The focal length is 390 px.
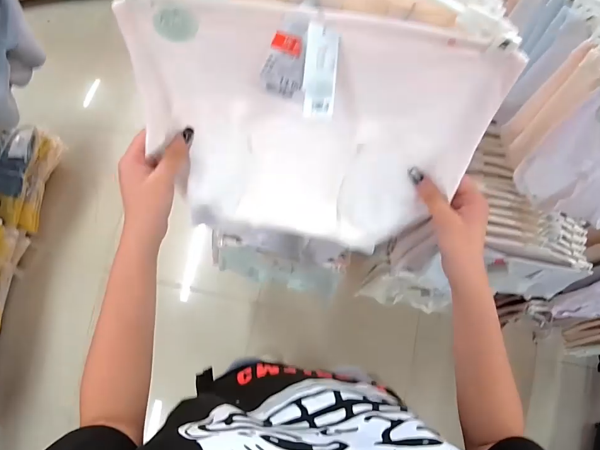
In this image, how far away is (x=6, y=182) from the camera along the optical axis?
3.984 feet

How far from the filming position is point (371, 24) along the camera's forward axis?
0.236 m

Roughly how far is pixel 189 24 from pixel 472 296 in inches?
13.39

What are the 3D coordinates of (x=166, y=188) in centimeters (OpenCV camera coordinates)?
(-12.4, -3.6, 35.0)

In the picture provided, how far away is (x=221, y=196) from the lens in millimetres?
381

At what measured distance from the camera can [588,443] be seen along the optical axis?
1.283m

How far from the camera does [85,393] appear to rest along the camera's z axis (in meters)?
0.308

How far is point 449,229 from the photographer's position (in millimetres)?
356

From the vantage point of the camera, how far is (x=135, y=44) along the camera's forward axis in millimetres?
261

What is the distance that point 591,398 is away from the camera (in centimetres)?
134.7

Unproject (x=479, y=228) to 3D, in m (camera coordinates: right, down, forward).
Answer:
(0.172, -0.001, 0.348)

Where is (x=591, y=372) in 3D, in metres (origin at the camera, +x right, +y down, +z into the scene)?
(1.409, 0.625, 1.366)

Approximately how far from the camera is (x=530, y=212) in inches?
21.36
